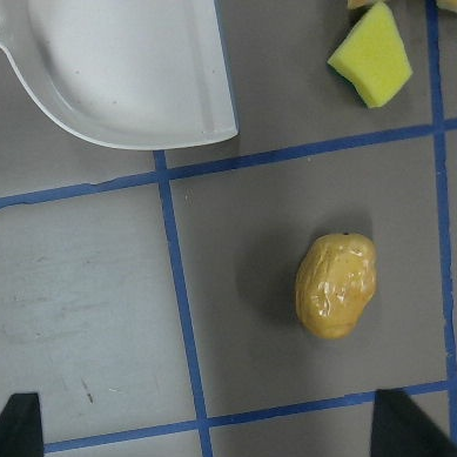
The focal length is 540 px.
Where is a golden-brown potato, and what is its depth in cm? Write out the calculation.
Pixel: (336, 283)
Endpoints: (335, 234), (335, 337)
Size in the image = 337 - 234 = 103 px
Real size ~ 8.6 cm
Depth = focal length * real size / size in the image = 540 * 8.6 / 103 = 45.1 cm
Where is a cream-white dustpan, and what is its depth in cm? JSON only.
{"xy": [121, 71], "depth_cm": 44.1}
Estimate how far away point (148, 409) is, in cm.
50.0
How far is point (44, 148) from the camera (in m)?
0.469
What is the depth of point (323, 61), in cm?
46.1
